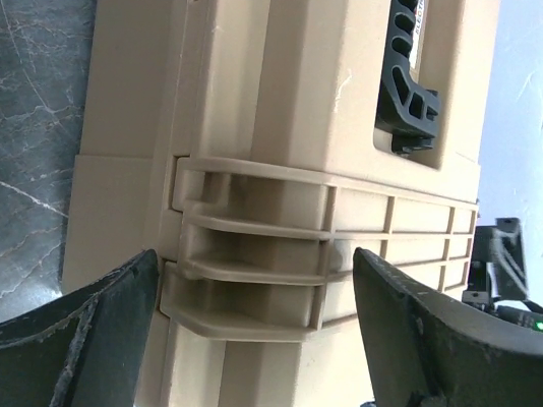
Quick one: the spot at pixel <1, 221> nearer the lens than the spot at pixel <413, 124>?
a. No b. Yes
a
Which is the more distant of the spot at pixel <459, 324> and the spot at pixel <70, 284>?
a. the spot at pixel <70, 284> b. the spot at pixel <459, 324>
a
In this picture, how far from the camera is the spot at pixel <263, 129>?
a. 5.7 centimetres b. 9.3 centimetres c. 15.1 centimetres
c
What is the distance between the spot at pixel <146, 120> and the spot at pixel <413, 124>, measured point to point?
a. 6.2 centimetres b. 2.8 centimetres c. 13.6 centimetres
c
